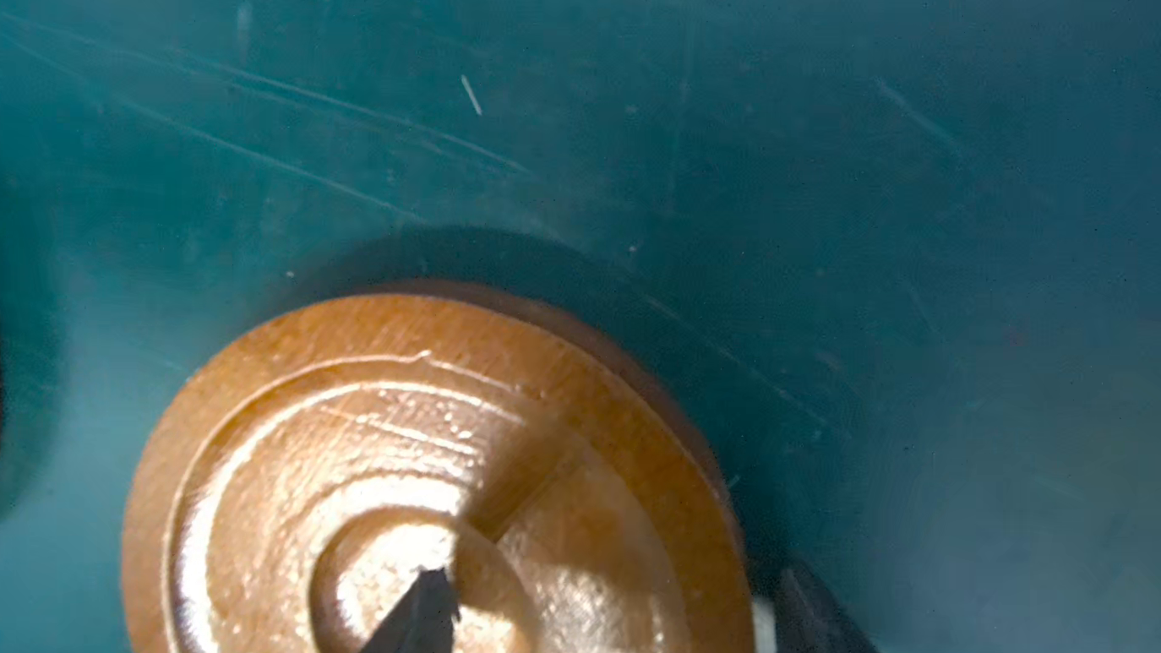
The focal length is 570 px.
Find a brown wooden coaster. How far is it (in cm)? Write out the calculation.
Pixel: (397, 433)
Opposite edges: (123, 552), (738, 548)
Apparent span = √((738 - 123)² + (552 - 548)²) = 615 px
Real span ≈ 10.3 cm
Depth = focal length · real span / apparent span = 570 · 10.3 / 615 = 9.5 cm
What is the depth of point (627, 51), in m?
0.086
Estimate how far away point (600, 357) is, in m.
0.088
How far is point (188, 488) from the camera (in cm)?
9.4
